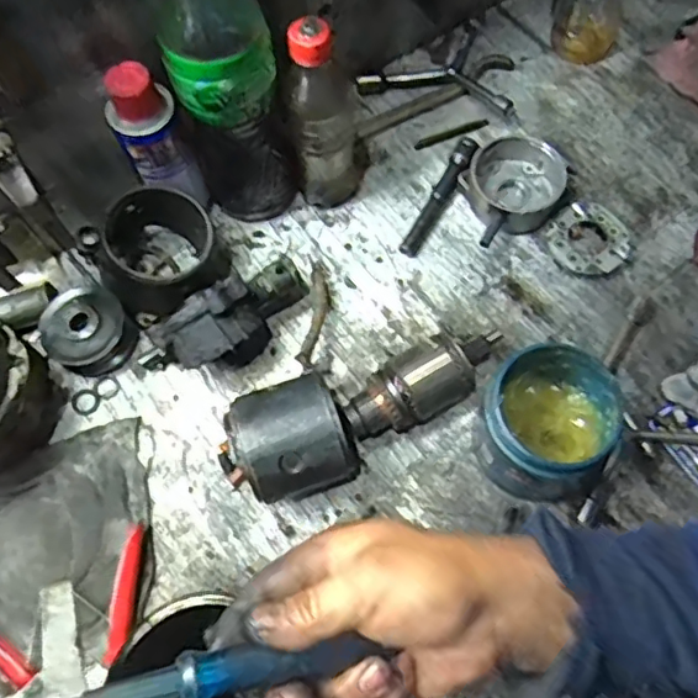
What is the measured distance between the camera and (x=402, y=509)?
21.43 inches

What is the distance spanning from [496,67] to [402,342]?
31.1 centimetres

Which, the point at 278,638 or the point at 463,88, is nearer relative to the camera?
the point at 278,638

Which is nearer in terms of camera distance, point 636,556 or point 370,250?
point 636,556

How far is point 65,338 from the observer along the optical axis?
1.874ft

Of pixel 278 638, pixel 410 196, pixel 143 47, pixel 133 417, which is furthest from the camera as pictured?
pixel 410 196

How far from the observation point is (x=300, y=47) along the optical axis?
474 millimetres

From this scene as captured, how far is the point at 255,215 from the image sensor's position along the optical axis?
63.1cm

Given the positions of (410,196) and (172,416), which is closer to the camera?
(172,416)

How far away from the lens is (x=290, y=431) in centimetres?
48.4

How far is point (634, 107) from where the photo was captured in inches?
26.11

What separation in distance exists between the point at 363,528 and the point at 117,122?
351 mm

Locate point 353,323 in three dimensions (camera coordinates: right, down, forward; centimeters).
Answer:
(0.4, -2.2, 60.3)

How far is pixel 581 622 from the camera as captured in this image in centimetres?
34.4

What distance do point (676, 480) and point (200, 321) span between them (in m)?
0.383

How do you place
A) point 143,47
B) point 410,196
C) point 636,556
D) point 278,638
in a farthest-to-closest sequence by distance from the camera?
1. point 410,196
2. point 143,47
3. point 636,556
4. point 278,638

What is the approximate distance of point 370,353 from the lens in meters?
0.591

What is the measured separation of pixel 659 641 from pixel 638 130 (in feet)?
1.603

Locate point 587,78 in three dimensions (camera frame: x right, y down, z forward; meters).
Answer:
(0.243, -0.275, 0.690)

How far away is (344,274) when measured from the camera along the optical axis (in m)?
0.619

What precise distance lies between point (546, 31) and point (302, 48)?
1.151ft

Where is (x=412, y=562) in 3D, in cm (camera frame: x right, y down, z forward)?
(2.9, 9.7, 32.9)

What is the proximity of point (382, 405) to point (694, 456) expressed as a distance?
0.246m
